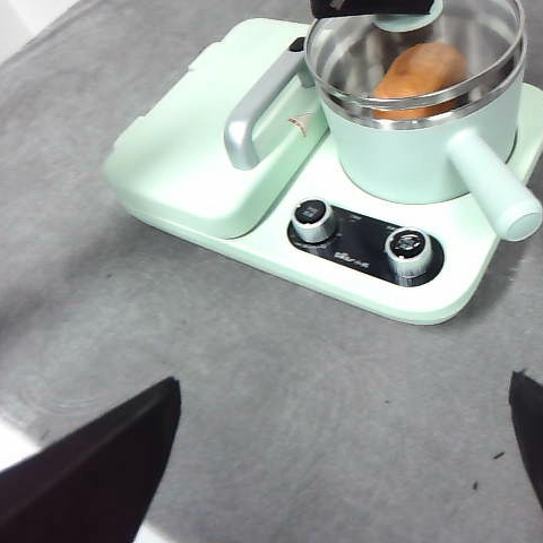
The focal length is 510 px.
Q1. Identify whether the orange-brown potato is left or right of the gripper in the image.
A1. right

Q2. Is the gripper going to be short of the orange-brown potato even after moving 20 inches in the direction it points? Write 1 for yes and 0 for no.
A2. 0

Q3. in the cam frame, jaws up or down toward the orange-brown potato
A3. up

